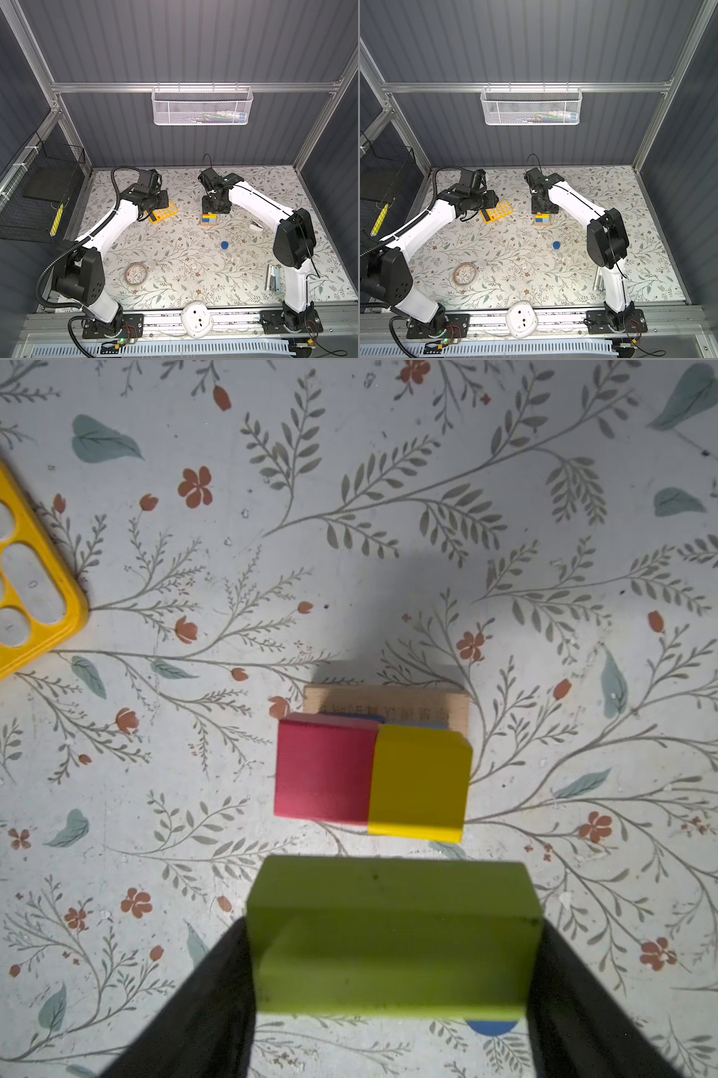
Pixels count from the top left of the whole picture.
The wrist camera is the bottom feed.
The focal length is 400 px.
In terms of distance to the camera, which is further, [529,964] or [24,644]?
[24,644]

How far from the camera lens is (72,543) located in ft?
0.656

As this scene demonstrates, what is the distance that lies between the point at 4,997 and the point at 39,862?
3.39 inches

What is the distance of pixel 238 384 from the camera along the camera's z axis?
0.585 feet

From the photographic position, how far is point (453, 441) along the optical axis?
6.73 inches

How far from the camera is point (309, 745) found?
124mm

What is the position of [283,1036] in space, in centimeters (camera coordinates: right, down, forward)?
(-4.1, 16.8, 23.6)

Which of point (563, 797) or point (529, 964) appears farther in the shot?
point (563, 797)

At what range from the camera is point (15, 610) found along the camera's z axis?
0.196 metres

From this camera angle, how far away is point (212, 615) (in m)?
0.198

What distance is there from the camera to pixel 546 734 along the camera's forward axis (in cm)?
18.8

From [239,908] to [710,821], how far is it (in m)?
0.246

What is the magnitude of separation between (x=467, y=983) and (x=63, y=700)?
222 mm

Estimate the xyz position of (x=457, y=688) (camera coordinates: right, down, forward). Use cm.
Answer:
(4.7, -1.4, 19.0)

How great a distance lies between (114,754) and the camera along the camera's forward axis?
0.217 meters

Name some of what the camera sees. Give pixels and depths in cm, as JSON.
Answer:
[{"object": "pink cube", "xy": [321, 766], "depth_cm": 12.5}, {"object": "lime bar", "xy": [394, 938], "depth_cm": 8.2}]

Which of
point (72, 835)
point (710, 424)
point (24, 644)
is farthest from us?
point (72, 835)

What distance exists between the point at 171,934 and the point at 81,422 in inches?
9.46
